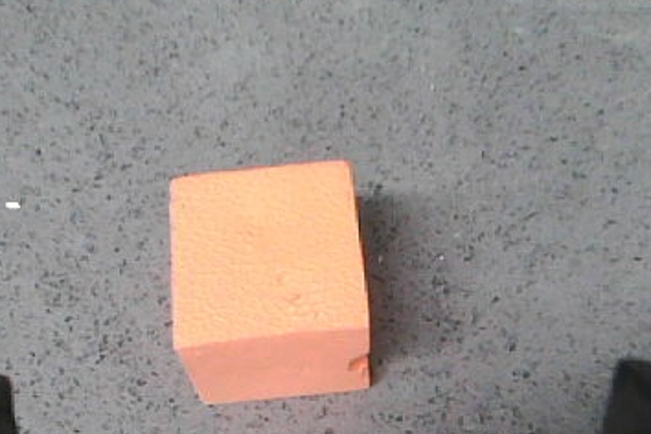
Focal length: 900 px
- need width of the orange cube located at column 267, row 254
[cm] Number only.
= 5.8
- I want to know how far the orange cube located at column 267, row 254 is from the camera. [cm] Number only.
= 28.4
